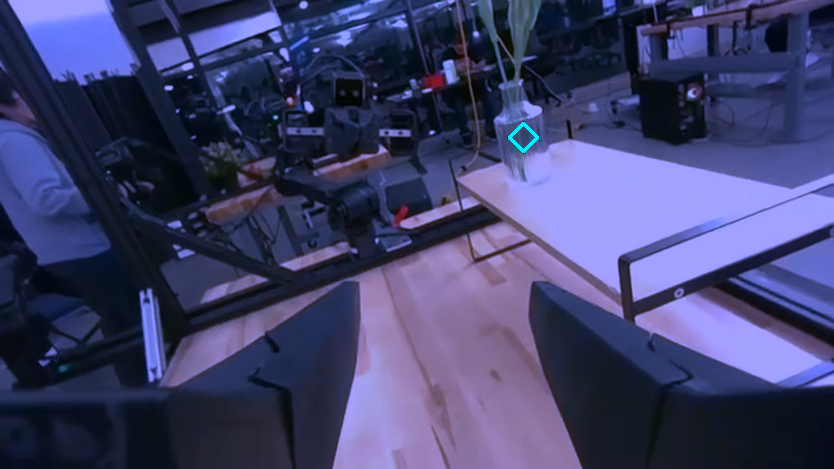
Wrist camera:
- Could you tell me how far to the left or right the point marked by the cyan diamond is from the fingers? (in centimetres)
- right 12.0 centimetres
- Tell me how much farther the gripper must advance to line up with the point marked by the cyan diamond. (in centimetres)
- 42.6 centimetres
